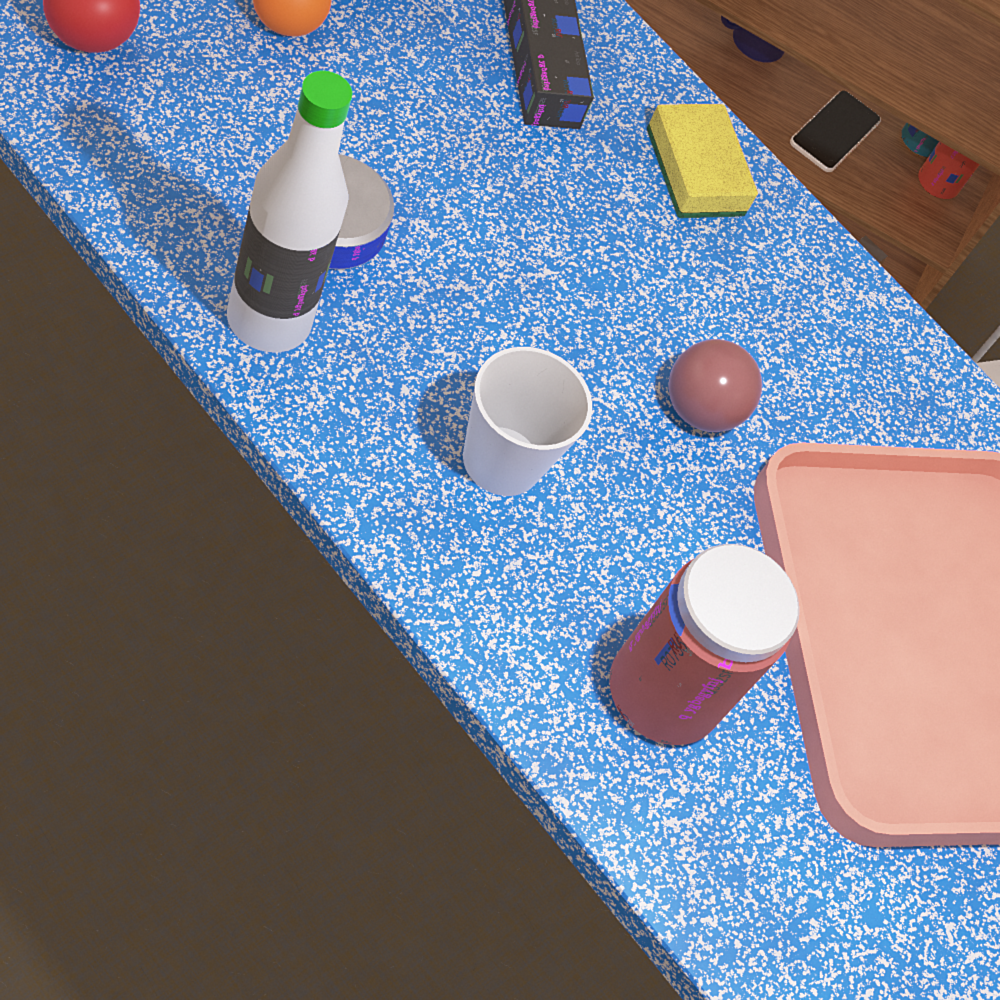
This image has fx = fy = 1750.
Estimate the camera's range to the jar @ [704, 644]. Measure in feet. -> Approx. 3.4 ft
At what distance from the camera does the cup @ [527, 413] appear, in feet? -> Approx. 4.0 ft
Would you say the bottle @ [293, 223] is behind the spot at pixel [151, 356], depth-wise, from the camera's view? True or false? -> False
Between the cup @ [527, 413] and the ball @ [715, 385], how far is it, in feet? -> Approx. 0.4 ft
